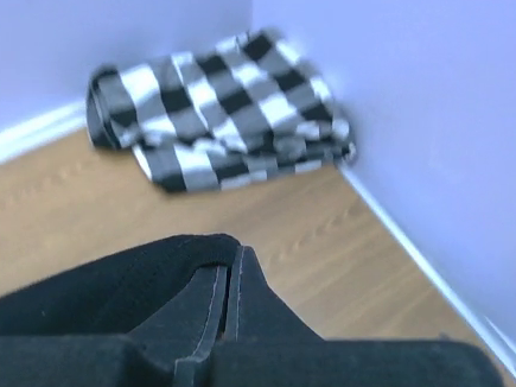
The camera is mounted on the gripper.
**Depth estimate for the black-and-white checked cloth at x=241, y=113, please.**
~0.603 m

